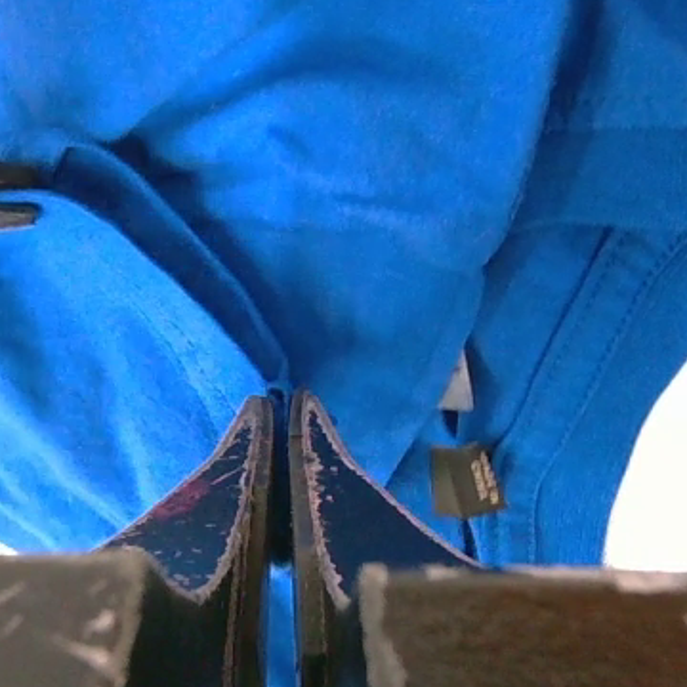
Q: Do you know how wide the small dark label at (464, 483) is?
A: 0.013 m
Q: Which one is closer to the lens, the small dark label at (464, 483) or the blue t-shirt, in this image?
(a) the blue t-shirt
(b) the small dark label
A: a
